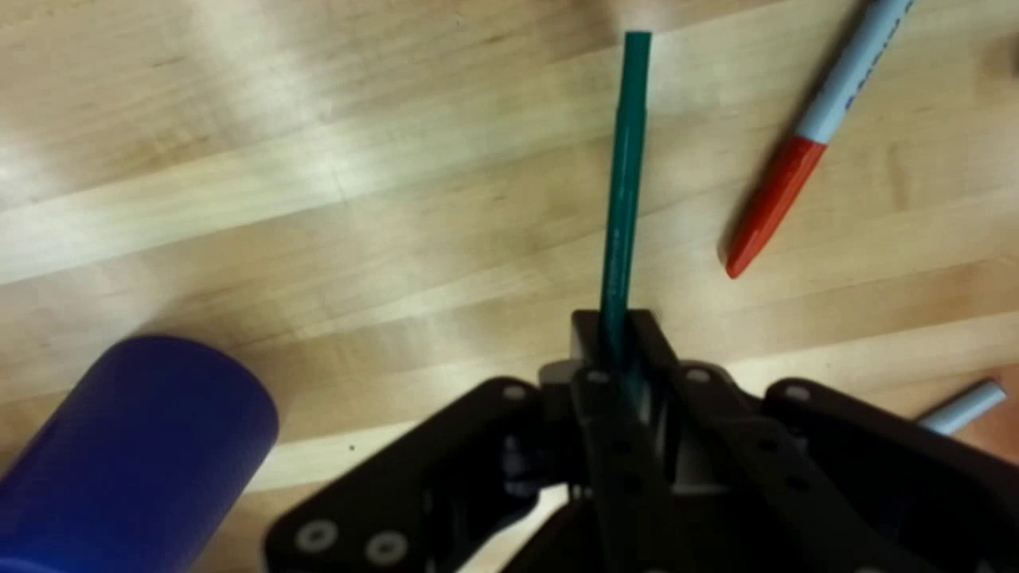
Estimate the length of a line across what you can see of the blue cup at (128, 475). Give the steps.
Physical span ≈ 7.1 cm
Opposite edges: (53, 414), (208, 540)
Span in pixels = √((208 - 53)² + (540 - 414)²) = 200 px
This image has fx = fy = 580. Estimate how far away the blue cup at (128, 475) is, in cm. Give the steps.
Depth = focal length · physical span / span in pixels = 580 · 7.1 / 200 = 20.6 cm
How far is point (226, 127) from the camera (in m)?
0.20
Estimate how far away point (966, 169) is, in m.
0.19
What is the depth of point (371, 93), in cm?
18.9
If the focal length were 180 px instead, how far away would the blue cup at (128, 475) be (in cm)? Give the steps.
Depth = focal length · physical span / span in pixels = 180 · 7.1 / 200 = 6.4 cm
